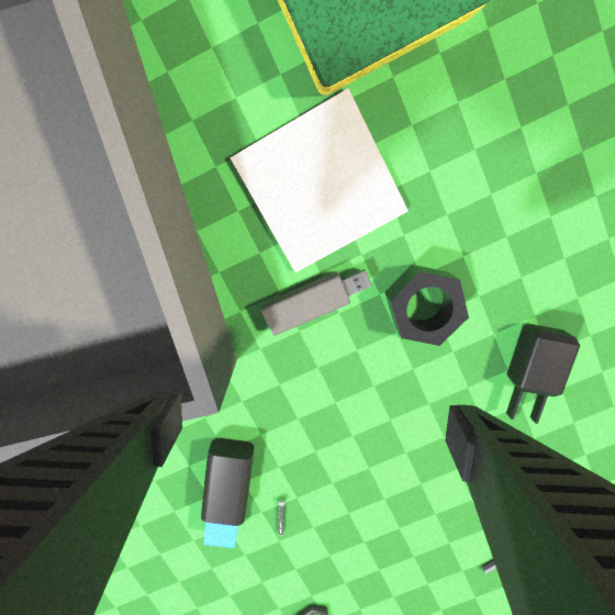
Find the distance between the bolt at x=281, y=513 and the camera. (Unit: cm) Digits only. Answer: 26.3
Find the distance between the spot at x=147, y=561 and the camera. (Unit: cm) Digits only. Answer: 27.6
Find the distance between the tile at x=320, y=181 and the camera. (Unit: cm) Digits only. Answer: 21.4
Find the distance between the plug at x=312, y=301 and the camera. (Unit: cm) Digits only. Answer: 22.2
